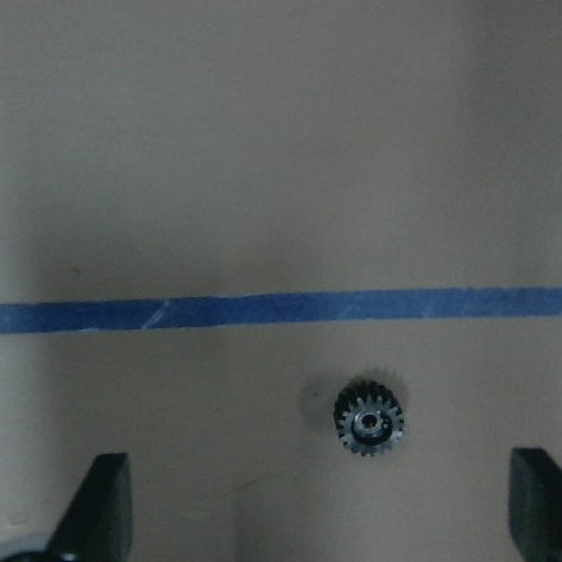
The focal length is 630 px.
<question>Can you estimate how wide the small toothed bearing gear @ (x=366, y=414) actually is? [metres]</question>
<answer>Approx. 0.022 metres.</answer>
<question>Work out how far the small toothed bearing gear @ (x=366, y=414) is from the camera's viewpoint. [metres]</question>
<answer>Approx. 0.202 metres.</answer>
